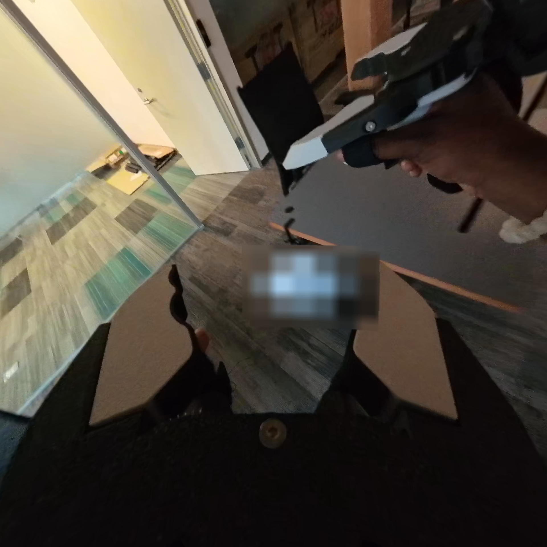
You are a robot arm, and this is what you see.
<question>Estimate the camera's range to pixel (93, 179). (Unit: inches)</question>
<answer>Approximately 194.7 inches.</answer>
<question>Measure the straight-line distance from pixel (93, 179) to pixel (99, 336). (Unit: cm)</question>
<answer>Approximately 651.7 centimeters.</answer>
